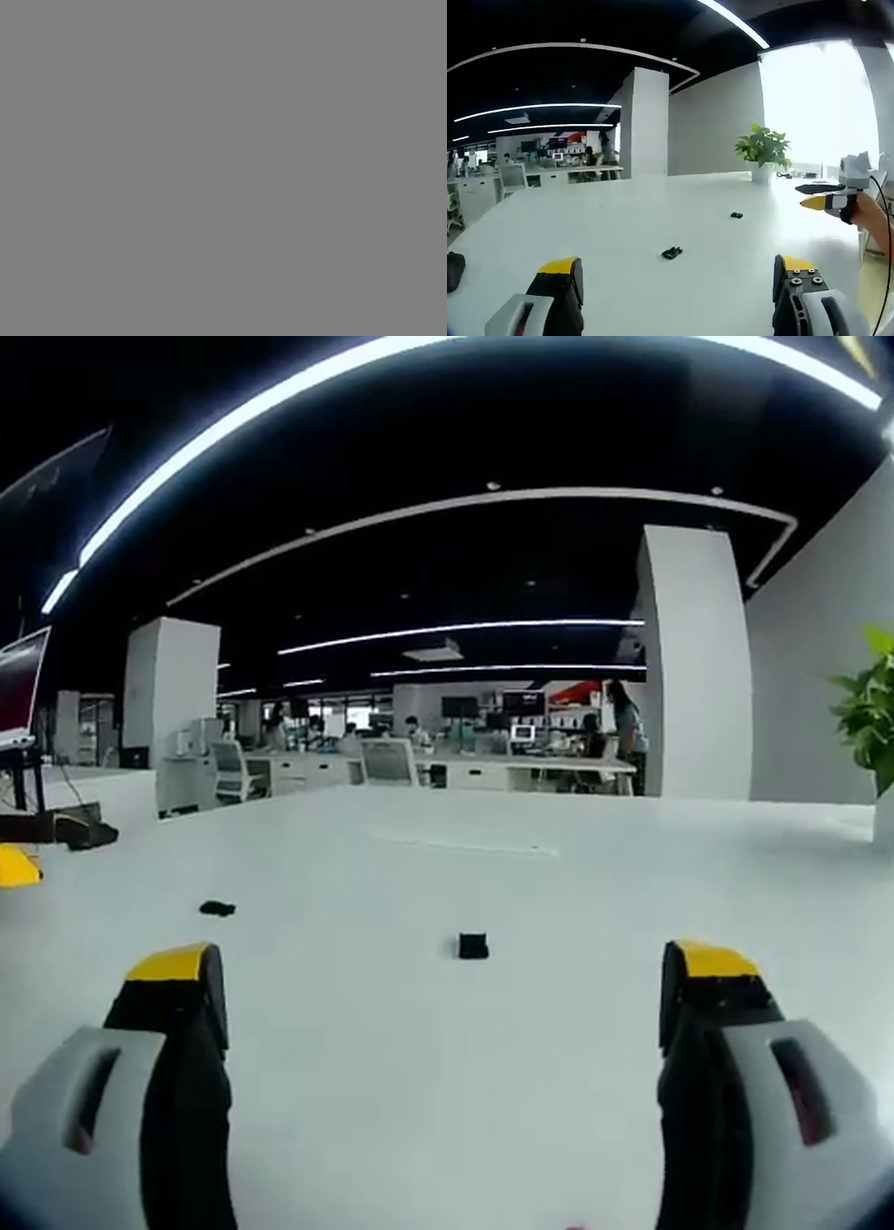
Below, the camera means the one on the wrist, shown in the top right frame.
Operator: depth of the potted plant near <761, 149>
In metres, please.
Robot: 0.9 metres.
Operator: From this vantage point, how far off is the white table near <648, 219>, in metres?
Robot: 0.4 metres.
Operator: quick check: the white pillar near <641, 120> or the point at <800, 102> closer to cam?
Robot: The point at <800, 102>.
